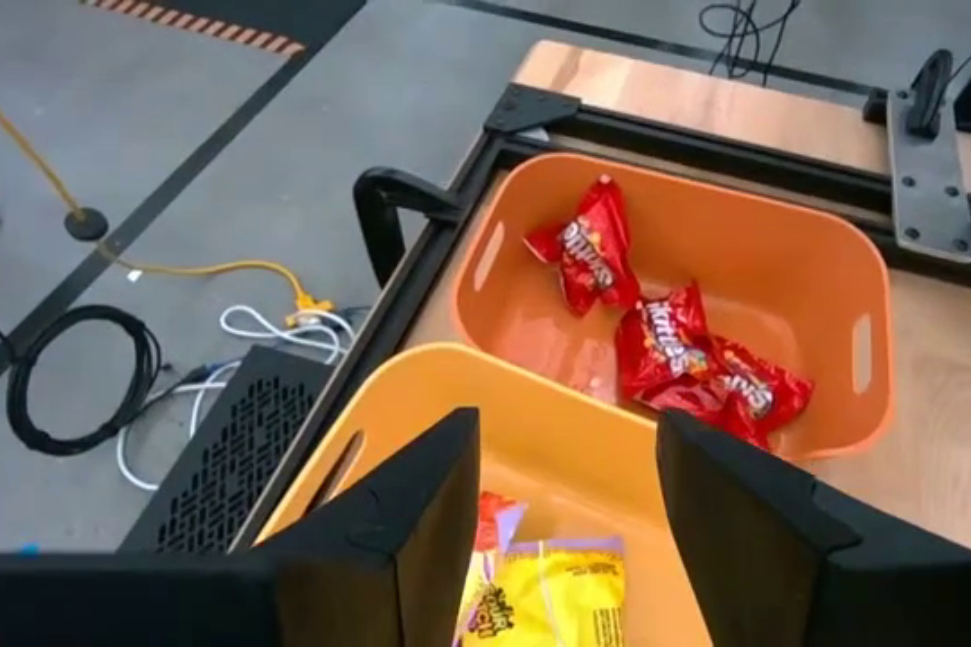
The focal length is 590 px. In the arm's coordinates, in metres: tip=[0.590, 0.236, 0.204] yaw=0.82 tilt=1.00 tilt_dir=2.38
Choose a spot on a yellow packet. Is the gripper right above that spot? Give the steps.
Yellow packet: at (549, 604)
Where the gripper would land: (548, 620)
Gap right in the image ≈ 0.001 m
Gap up in the image ≈ 0.006 m
Image right, in the arm's axes = (cos(yaw), sin(yaw)) = (cos(0.82), sin(0.82)) = (0.682, 0.731)
Image up, in the arm's axes = (-sin(yaw), cos(yaw)) = (-0.731, 0.682)
Move = gap right * image right + gap up * image up = 0.001 * (0.682, 0.731) + 0.006 * (-0.731, 0.682) = (-0.004, 0.005) m
Target = tip + move = (0.590, 0.236) + (-0.004, 0.005) = (0.586, 0.241) m
Distance to move = sqrt((-0.004)^2 + 0.005^2) = 0.006 m
Lined up (within 0.02 m)? 0.006 < 0.02, so yes
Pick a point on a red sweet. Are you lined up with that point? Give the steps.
Red sweet: at (585, 243)
Where the gripper would land: (548, 620)
Gap right in the image ≈ 0.024 m
Gap up in the image ≈ 0.194 m
Image right, in the arm's axes = (cos(yaw), sin(yaw)) = (cos(0.82), sin(0.82)) = (0.682, 0.731)
Image up, in the arm's axes = (-sin(yaw), cos(yaw)) = (-0.731, 0.682)
Move = gap right * image right + gap up * image up = 0.024 * (0.682, 0.731) + 0.194 * (-0.731, 0.682) = (-0.125, 0.150) m
Target = tip + move = (0.590, 0.236) + (-0.125, 0.150) = (0.465, 0.386) m
Distance to move = sqrt((-0.125)^2 + 0.150^2) = 0.195 m
Lined up (within 0.02 m)? 0.195 >= 0.02, so no
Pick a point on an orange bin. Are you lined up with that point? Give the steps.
Orange bin: at (784, 266)
Where the gripper would land: (548, 620)
Gap right in the image ≈ 0.142 m
Gap up in the image ≈ 0.186 m
Image right, in the arm's axes = (cos(yaw), sin(yaw)) = (cos(0.82), sin(0.82)) = (0.682, 0.731)
Image up, in the arm's axes = (-sin(yaw), cos(yaw)) = (-0.731, 0.682)
Move = gap right * image right + gap up * image up = 0.142 * (0.682, 0.731) + 0.186 * (-0.731, 0.682) = (-0.039, 0.231) m
Target = tip + move = (0.590, 0.236) + (-0.039, 0.231) = (0.551, 0.467) m
Distance to move = sqrt((-0.039)^2 + 0.231^2) = 0.234 m
Lined up (within 0.02 m)? 0.234 >= 0.02, so no
